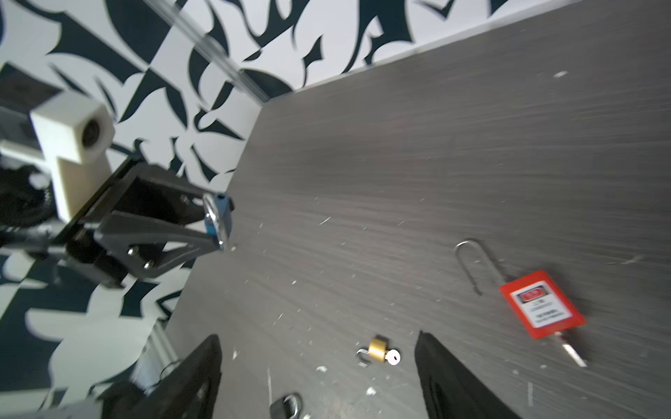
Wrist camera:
<question>Need depth of the surface at (58, 35) from the camera.</question>
<answer>0.497 metres.</answer>
<question>What depth would a depth sensor at the camera report for the surface at (397, 97)?</question>
<answer>0.434 metres.</answer>
<question>Estimate the camera's range to the surface at (86, 28).</question>
<answer>0.524 metres.</answer>
<question>camera distance: the surface at (239, 132) less than the surface at (531, 214)? Write 1 for yes and 0 for no.</question>
<answer>0</answer>
<question>i need the depth for the surface at (488, 266)</question>
<answer>0.256 metres.</answer>
<question>Camera distance of the surface at (96, 318)?</question>
<answer>0.596 metres.</answer>
